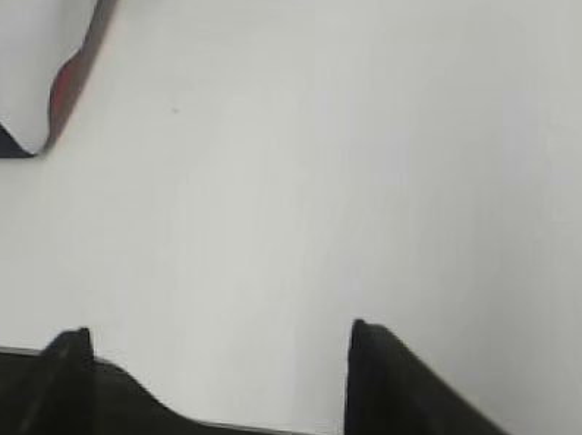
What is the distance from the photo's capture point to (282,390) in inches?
13.51

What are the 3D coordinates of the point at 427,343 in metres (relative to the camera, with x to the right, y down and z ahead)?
(0.064, 0.059, 0.345)

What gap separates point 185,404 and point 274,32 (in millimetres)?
221

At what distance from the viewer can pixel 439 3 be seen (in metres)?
0.42

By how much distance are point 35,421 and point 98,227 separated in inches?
12.27

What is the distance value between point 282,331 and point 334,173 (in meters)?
0.09

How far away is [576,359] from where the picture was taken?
33.6 centimetres

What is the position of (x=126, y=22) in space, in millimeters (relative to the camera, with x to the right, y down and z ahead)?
(-102, -121, 442)

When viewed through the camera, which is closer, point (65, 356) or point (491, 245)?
point (65, 356)

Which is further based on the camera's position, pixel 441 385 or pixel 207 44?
pixel 207 44

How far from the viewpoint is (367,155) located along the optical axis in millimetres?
389

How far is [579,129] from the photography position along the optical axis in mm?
382

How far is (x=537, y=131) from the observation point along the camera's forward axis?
1.260ft

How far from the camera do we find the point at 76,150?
1.343 feet

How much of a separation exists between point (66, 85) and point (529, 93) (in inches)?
10.14

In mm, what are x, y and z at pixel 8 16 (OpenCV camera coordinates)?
(-147, -105, 366)

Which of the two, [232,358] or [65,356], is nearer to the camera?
[65,356]

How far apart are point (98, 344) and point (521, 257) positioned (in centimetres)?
21.3

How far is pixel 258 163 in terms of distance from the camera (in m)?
0.39

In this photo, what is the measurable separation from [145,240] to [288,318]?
0.291 feet

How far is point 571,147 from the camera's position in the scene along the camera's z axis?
0.38 m
